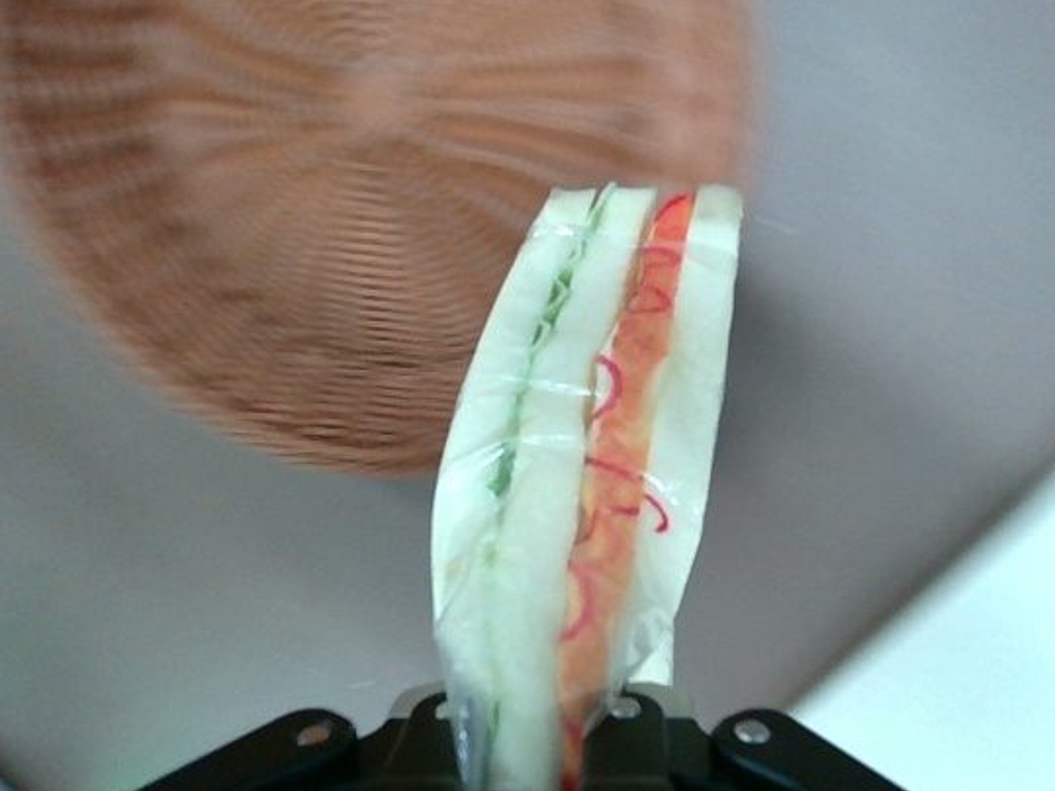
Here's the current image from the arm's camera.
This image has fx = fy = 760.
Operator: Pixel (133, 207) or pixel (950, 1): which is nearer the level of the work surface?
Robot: pixel (950, 1)
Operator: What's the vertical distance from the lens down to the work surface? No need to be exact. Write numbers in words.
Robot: thirteen inches
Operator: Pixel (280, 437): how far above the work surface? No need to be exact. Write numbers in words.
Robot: two inches
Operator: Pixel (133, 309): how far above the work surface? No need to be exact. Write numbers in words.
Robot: two inches
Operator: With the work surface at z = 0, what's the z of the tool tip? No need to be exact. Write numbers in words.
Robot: seven inches
